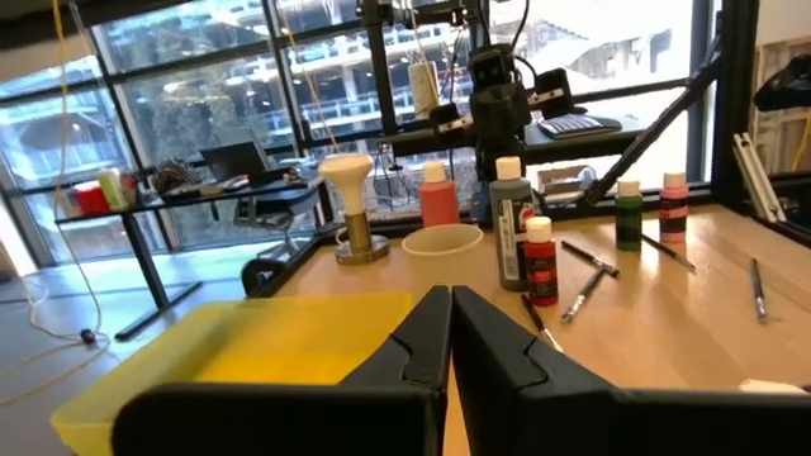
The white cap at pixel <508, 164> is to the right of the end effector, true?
yes

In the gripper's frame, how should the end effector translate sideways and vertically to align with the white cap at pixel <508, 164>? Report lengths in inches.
right: 4.1 inches / down: 1.3 inches

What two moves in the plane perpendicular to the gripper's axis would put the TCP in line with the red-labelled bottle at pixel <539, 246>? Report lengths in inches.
right: 5.1 inches / down: 4.4 inches

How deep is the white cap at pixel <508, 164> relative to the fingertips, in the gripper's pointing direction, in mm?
around 385 millimeters

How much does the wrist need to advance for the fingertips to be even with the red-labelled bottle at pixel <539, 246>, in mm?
around 319 millimeters

